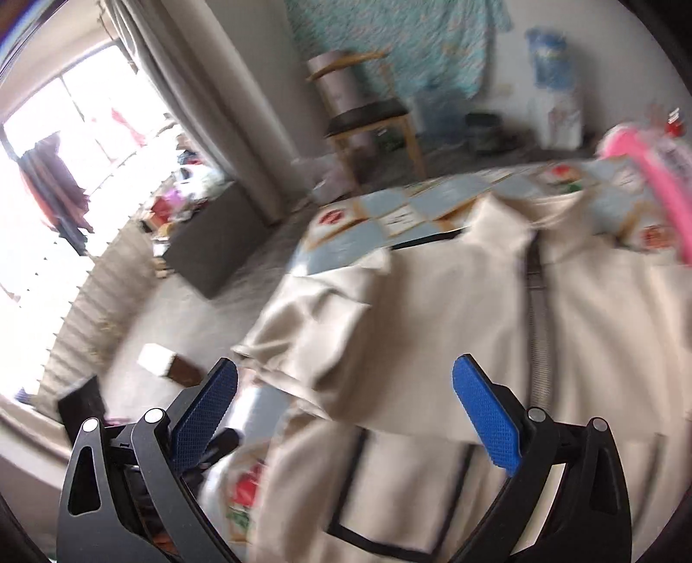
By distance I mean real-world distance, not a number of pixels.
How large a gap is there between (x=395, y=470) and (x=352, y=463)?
0.04 m

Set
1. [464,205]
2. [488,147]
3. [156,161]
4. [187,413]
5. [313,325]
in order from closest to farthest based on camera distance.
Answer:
[187,413] < [313,325] < [464,205] < [488,147] < [156,161]

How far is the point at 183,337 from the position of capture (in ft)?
4.31

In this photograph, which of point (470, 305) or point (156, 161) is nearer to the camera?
point (470, 305)

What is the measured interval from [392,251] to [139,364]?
6.213 ft

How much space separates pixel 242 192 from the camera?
1336 mm

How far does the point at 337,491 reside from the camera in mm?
196

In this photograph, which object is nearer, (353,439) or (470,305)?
(353,439)

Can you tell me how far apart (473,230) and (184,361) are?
3.933 ft

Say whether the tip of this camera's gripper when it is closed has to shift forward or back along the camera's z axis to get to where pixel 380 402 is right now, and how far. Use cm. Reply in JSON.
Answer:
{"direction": "forward", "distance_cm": 11.0}

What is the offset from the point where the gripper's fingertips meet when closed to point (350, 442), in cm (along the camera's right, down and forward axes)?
(0.5, 11.1, 9.2)

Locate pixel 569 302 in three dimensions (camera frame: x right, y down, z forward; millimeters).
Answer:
(234, 16, 202)

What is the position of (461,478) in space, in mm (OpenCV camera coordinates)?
(99, 161, 164)

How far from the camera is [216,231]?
4.243 feet

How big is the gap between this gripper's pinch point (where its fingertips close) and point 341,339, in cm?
16.6

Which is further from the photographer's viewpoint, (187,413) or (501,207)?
(501,207)

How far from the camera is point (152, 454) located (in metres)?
0.05

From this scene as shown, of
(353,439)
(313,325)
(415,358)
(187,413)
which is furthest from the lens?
(313,325)

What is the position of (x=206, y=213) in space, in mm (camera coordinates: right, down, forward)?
(-714, -378, 1218)

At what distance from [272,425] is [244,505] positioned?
114 mm

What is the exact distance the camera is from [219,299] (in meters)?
1.36

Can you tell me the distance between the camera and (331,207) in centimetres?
53.1

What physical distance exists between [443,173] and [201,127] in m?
1.34

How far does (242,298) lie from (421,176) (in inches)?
43.35

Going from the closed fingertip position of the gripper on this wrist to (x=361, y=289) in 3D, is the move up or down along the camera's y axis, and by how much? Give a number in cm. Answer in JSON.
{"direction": "up", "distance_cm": 3.3}

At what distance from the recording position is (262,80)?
3.720ft

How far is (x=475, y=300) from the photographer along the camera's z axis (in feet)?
0.86
